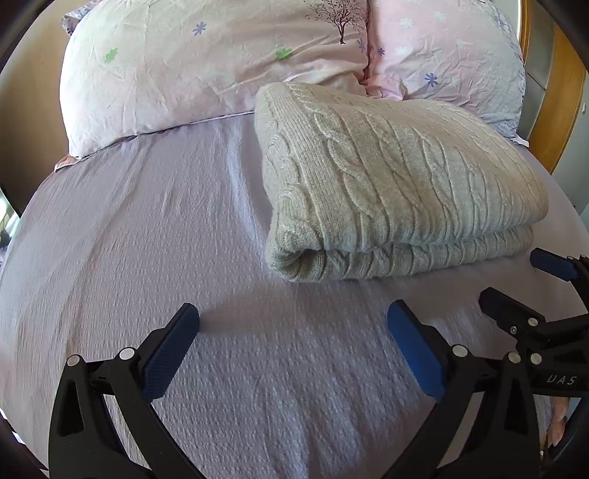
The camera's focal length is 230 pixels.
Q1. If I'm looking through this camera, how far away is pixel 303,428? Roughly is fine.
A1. about 8 cm

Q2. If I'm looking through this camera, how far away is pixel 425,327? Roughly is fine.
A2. about 8 cm

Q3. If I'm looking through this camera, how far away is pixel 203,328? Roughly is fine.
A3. about 10 cm

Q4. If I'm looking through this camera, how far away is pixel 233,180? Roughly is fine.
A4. about 17 cm

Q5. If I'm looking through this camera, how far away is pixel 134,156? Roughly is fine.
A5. about 22 cm

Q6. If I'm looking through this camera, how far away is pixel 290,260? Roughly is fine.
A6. about 10 cm

